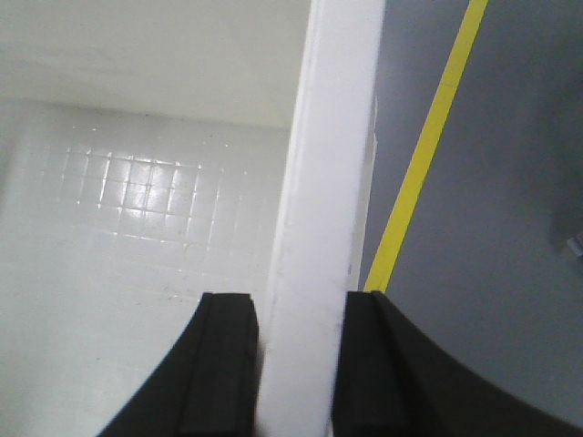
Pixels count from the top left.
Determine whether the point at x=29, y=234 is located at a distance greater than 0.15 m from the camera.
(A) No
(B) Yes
B

